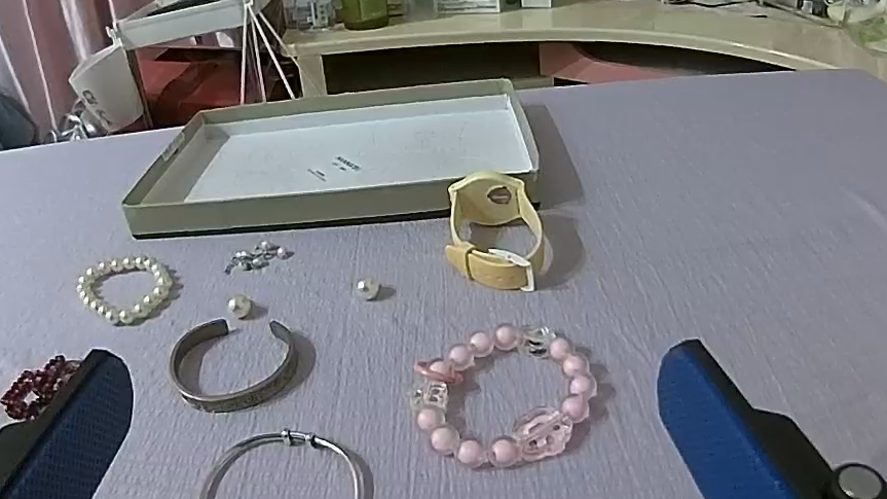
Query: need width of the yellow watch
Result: Around 0.060 m.
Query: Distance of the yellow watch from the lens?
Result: Around 0.391 m.
